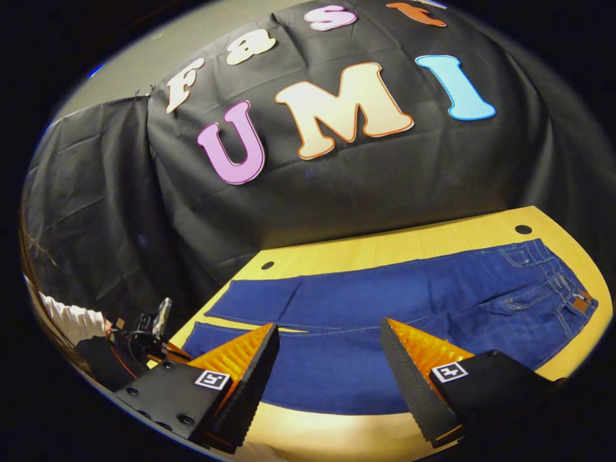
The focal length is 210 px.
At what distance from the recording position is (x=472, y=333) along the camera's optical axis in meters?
0.208

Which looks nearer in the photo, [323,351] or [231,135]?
[323,351]

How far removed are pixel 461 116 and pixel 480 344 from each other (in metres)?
0.619

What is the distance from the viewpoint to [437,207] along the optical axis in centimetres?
54.3

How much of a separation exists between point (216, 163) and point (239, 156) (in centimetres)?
10.7

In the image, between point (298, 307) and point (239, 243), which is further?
point (239, 243)

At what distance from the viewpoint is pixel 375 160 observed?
531 mm

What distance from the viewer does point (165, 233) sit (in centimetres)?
78.2

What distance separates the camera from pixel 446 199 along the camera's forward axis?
0.521 metres

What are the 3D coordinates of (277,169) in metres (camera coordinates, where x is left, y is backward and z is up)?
(0.099, -0.621, 0.220)

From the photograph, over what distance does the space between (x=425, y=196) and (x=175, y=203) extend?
99.3 cm

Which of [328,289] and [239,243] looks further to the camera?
[239,243]

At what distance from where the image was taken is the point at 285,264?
0.672 metres

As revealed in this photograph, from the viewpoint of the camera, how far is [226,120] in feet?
1.919

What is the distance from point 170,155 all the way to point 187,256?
53.0 cm

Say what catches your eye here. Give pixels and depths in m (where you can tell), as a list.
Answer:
- table (403, 247): 0.526 m
- jeans (416, 308): 0.316 m
- waist (575, 294)
- white sleeve (68, 317)

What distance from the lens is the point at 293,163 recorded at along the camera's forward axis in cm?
59.9

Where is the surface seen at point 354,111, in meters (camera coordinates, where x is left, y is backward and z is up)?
(-0.121, -0.475, 0.379)
